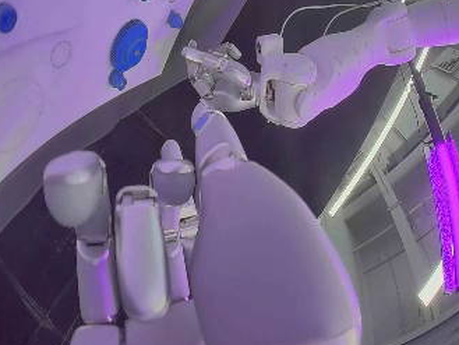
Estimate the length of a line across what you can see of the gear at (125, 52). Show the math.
True size ≈ 6.1 cm
Edges: (116, 72), (141, 22)
Size in pixels = √((141 − 116)² + (72 − 22)²) = 56 px
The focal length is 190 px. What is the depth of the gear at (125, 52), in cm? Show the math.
Distance = focal length × true size / size in pixels = 190 × 6.1 / 56 = 20.7 cm
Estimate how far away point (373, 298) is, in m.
2.07
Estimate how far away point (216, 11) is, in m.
0.43
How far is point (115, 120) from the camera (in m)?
0.32
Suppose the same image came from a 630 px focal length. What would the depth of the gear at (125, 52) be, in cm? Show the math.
Distance = focal length × true size / size in pixels = 630 × 6.1 / 56 = 68.6 cm
